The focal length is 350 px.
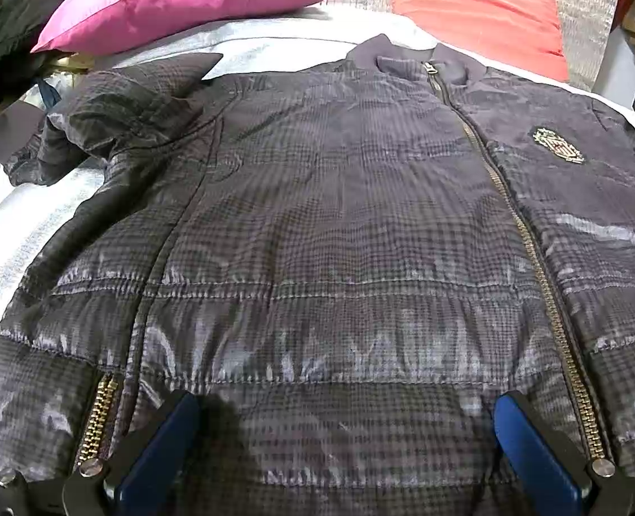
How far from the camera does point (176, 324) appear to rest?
0.392ft

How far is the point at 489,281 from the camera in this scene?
126 mm

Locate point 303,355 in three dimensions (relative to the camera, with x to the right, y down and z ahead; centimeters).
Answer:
(-0.5, 3.2, 11.2)

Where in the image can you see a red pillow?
(481,2)

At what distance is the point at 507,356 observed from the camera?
10.6 cm

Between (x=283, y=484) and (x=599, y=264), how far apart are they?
6.45 inches

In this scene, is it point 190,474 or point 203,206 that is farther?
point 203,206

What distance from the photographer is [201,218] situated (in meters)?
0.160

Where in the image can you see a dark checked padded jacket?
(346, 201)

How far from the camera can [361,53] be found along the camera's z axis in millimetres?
340

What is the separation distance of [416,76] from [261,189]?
0.723 feet

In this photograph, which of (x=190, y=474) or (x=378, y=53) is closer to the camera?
(x=190, y=474)

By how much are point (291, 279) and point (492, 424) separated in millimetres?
89

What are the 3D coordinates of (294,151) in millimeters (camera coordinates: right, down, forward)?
(-15, -65, 204)

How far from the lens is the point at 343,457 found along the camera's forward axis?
0.088m

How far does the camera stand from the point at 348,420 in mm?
95

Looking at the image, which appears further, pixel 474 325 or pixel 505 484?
pixel 474 325

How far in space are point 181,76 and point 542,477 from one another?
0.322 metres

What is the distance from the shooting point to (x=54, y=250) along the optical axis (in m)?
0.136
